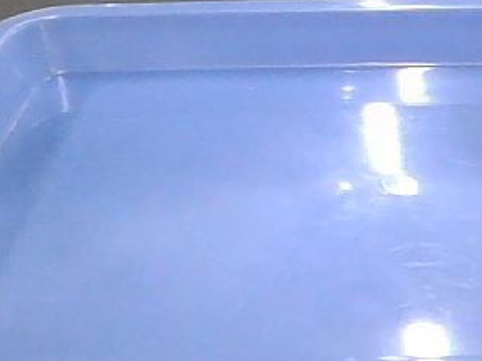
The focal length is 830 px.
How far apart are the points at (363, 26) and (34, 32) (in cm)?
16.8
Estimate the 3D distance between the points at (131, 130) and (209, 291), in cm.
11.7
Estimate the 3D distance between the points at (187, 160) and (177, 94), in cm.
6.3
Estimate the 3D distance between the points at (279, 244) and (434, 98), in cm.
13.3
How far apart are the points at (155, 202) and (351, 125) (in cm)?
10.0
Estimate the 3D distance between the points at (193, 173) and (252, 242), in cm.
5.4
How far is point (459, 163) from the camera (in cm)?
34.4
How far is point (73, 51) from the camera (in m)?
0.428
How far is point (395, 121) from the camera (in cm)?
37.6
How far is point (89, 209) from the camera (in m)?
0.322
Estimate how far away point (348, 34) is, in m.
0.428
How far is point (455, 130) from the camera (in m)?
0.369
